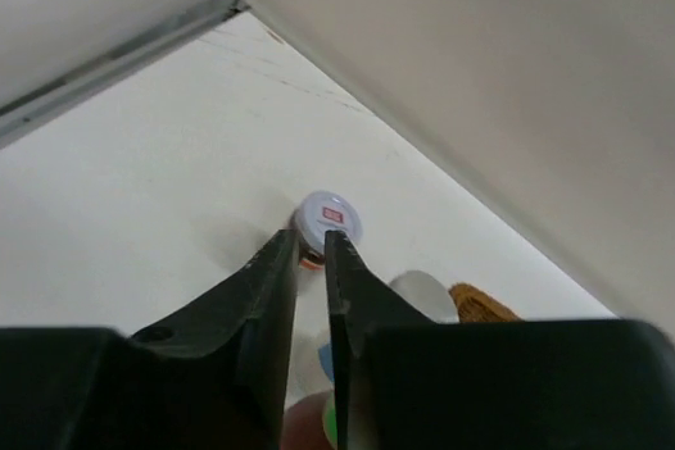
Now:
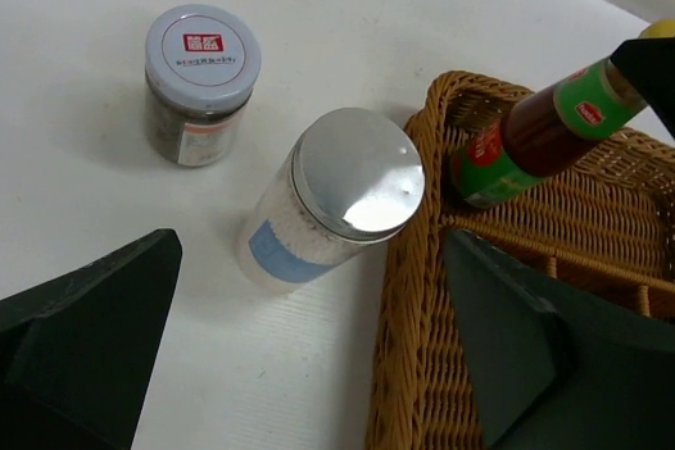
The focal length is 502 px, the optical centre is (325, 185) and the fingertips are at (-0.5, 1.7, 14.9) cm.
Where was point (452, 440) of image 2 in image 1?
out of view
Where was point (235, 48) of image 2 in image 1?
[349, 223]
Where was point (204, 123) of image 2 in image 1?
[315, 262]
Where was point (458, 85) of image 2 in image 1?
[468, 293]
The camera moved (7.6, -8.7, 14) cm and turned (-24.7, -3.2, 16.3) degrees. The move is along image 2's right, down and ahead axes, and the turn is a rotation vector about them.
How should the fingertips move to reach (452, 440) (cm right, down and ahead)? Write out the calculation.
In image 1: out of view, so can't triangulate
Depth ≈ 32.6 cm
Right of the camera ≈ 8.3 cm
Down from the camera ≈ 16.8 cm
Offset = (right, down, depth) − fingertips = (8.3, 16.8, 32.6) − (-0.5, 1.7, 14.9) = (8.8, 15.1, 17.7) cm
Between the fingers? no
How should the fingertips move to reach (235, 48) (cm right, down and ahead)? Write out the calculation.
In image 1: (349, 223)
Lens distortion: small
With the camera's turn undone = (349, 223) rotated by (24.7, 3.2, -16.3) degrees = (358, -12)
Disparity in x = 358 − 235 = 123 px
Pixels from centre = 358 − 325 = 33 px
Depth = (focal length × move right − pixels from centre × move ahead) ÷ disparity = (502 × 7.6 − 33 × 14) ÷ 123 = (3815.2 − 462) ÷ 123 = 3353.2 ÷ 123 = 27.3 cm
Right of the camera = (x − centre x) × depth ÷ focal length = (235 − 325) × 27.3 ÷ 502 = -4.9 cm
Down from the camera = (y − centre y) × depth ÷ focal length = (48 − 185) × 27.3 ÷ 502 = -7.5 cm
Offset = (right, down, depth) − fingertips = (-4.9, -7.5, 27.3) − (-0.5, 1.7, 14.9) = (-4.4, -9.2, 12.4) cm
Between the fingers? no
